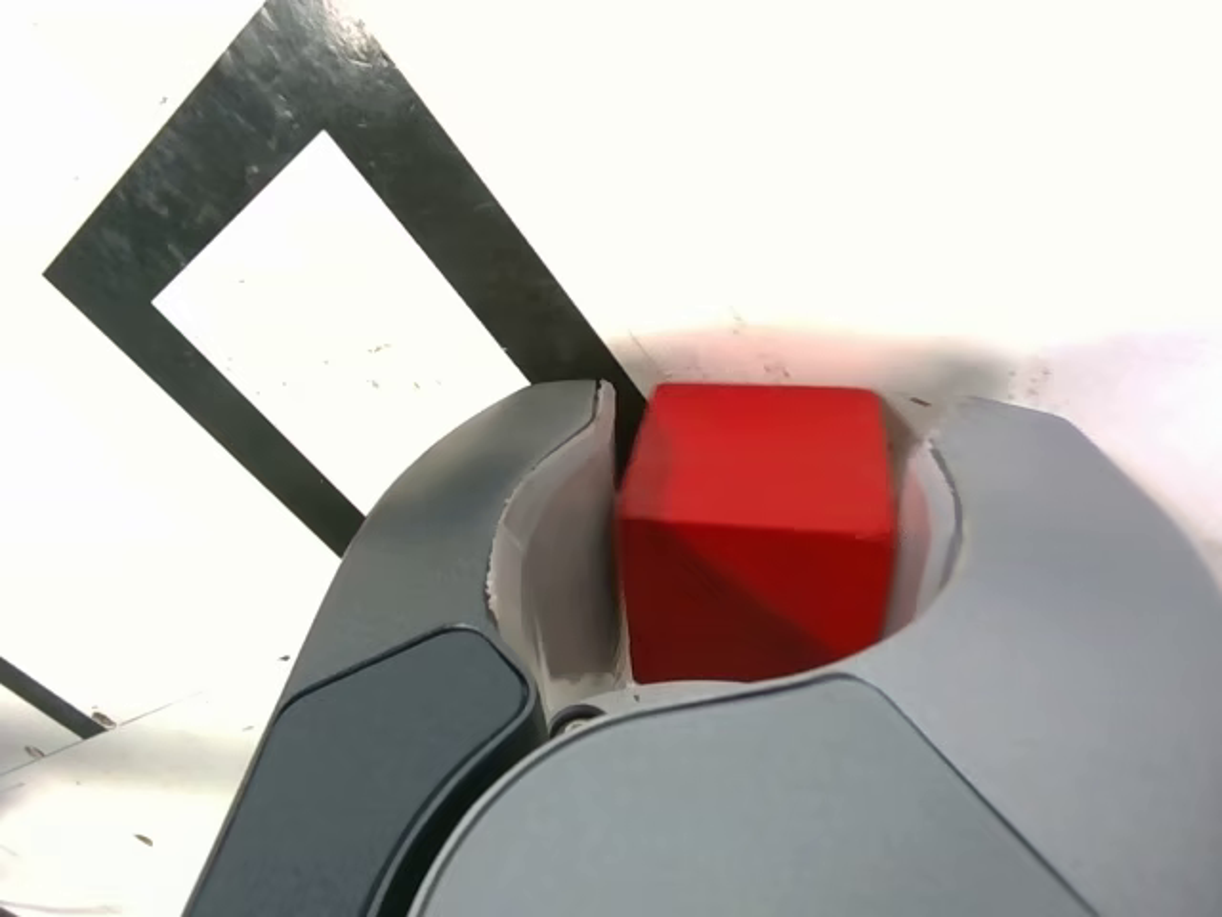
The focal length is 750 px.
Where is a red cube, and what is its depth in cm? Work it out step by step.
Location: (755, 528)
Opposite edges: (619, 532), (896, 532)
Size in the image = 896 − 619 = 277 px
True size ≈ 3.8 cm
Distance = focal length × true size / size in the image = 750 × 3.8 / 277 = 10.3 cm
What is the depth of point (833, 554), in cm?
10.3
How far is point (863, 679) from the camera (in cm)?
6.2
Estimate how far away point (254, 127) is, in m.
0.128
